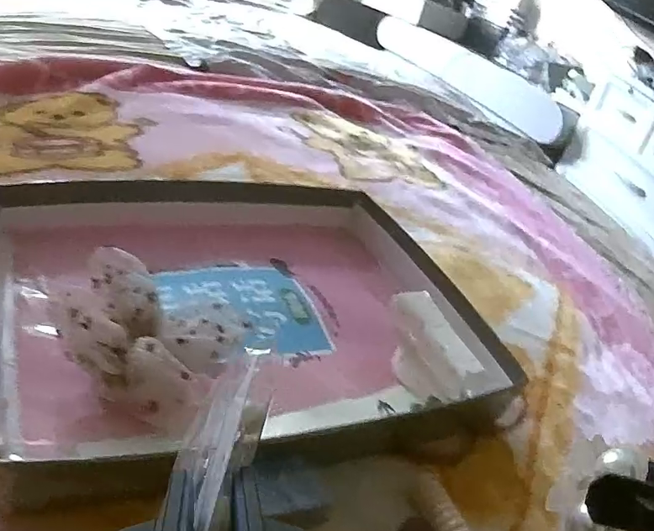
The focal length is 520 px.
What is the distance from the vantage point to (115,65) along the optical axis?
2.081 feet

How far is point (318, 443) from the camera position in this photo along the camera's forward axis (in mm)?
221

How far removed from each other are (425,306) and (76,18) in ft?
3.62

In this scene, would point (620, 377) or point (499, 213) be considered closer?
point (620, 377)

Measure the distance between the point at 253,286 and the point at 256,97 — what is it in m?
0.44

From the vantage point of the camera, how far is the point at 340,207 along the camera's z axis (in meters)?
0.45

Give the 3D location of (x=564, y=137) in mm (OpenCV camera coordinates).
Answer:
(869, -485, 1703)

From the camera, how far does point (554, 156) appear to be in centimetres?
176.9

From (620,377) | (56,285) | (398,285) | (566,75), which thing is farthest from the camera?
(566,75)

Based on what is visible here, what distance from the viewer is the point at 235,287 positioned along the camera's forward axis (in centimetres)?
33.6

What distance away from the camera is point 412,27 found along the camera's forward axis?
2.24m

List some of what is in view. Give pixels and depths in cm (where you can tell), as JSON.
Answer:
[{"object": "shallow box", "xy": [323, 276], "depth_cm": 38.8}, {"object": "clear plastic bag", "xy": [229, 407]}, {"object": "white spotted bow", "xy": [127, 315], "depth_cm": 24.7}]

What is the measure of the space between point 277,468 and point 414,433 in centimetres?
9.1

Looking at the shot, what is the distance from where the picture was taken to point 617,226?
948 mm

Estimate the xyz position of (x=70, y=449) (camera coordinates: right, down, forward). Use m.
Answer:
(-0.114, 0.081, 0.202)

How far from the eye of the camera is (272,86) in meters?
0.75

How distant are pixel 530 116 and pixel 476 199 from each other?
1356 millimetres

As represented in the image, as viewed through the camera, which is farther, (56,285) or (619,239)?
(619,239)
